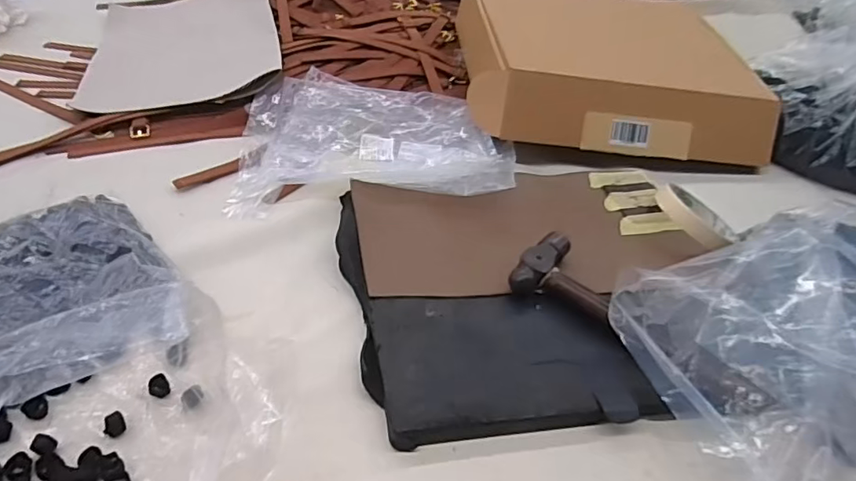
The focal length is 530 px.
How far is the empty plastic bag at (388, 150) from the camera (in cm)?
62.9
